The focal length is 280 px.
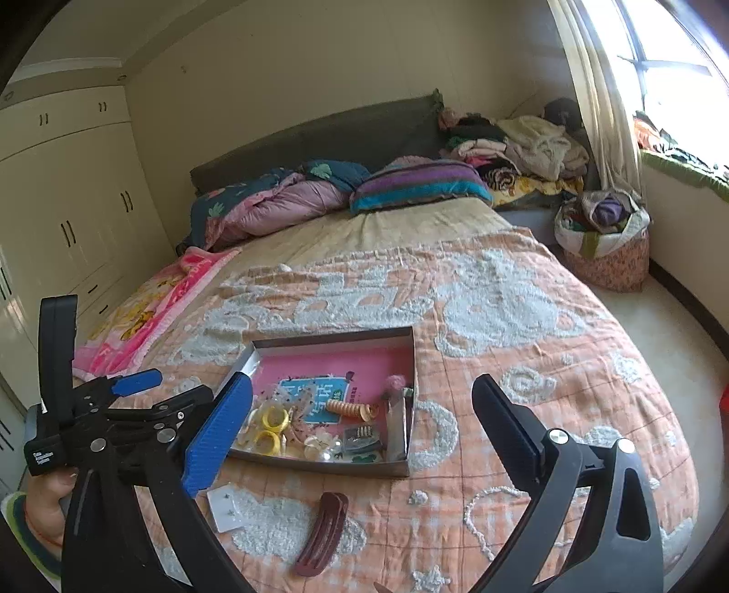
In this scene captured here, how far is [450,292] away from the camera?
0.546 meters

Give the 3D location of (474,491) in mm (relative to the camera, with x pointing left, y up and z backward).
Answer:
(-115, -198, -221)

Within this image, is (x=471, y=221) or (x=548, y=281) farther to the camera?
(x=471, y=221)

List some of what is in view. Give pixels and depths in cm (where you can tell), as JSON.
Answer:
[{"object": "brown hair clip", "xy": [321, 527], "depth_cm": 22.2}, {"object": "white earring card", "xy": [226, 507], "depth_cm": 24.7}, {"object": "laundry basket", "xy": [602, 242]}]

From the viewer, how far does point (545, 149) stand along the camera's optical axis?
1162mm

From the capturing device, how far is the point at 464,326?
0.446 meters

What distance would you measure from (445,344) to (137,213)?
3065 mm

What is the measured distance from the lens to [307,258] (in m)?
0.910

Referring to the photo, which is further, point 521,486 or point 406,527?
point 406,527

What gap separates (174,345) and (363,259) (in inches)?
22.90

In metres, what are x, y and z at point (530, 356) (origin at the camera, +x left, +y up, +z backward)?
(-0.242, -0.082, -0.345)

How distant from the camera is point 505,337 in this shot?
0.395 meters

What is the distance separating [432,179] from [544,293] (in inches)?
33.10

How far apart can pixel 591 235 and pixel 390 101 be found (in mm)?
1725

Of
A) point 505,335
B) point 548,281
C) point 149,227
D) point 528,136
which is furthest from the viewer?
point 149,227

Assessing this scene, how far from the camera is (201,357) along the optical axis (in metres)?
0.548

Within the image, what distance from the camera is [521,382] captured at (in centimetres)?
31.6

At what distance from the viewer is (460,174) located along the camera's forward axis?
3.649ft
